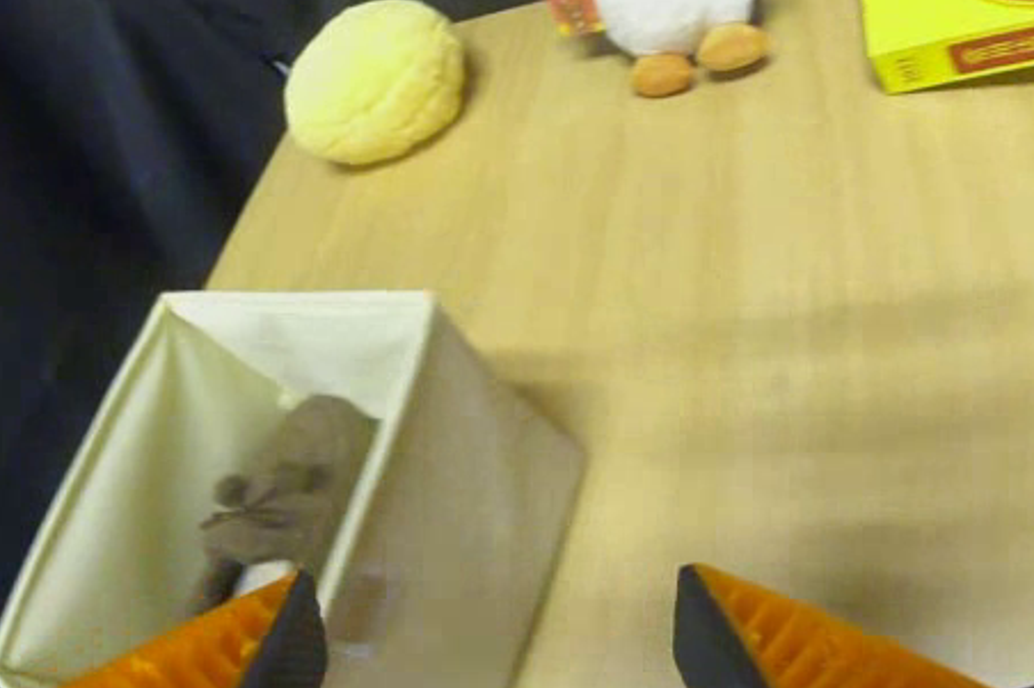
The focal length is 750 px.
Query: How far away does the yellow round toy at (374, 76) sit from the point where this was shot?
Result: About 57.3 cm.
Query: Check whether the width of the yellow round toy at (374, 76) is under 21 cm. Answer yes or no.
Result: Yes.
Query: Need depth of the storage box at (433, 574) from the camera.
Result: About 26.4 cm.
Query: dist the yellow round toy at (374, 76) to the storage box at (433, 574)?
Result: About 44.6 cm.
